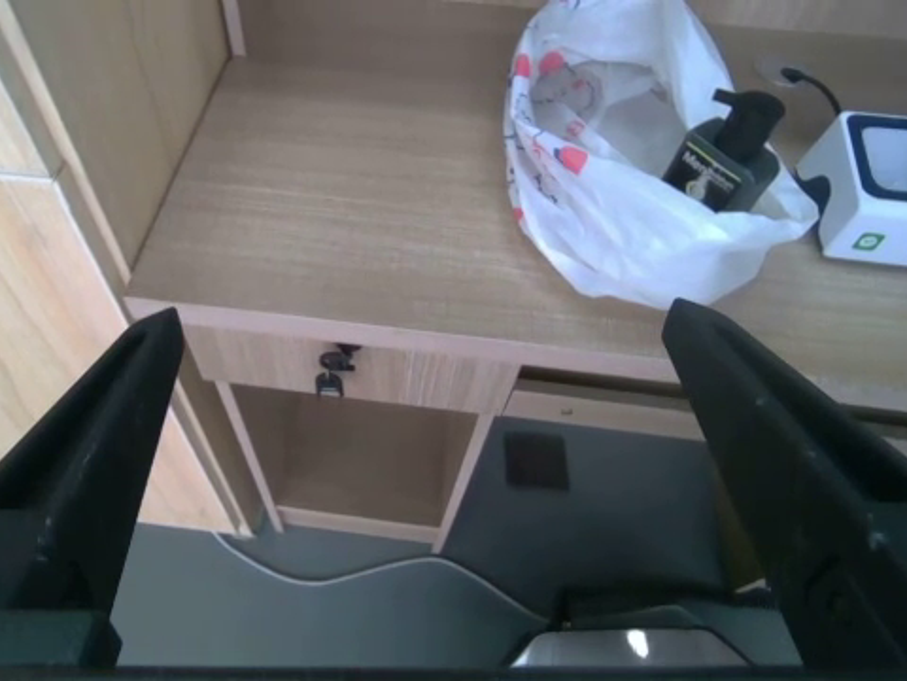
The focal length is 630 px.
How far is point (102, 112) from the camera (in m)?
0.42
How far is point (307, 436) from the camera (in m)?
1.04
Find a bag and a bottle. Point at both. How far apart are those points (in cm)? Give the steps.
Bag: at (611, 171), depth ≈ 44.4 cm
Bottle: at (722, 154), depth ≈ 43.6 cm
Gap in the image plane ≈ 7.5 cm
Depth gap = 44.4 - 43.6 = 0.8 cm
Straight-line distance = sqrt(gap in the image plane^2 + depth gap^2) = sqrt(7.5^2 + 0.8^2) = 7.5 cm
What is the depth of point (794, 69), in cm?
64.5
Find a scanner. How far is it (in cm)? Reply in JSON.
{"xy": [902, 180], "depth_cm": 48.3}
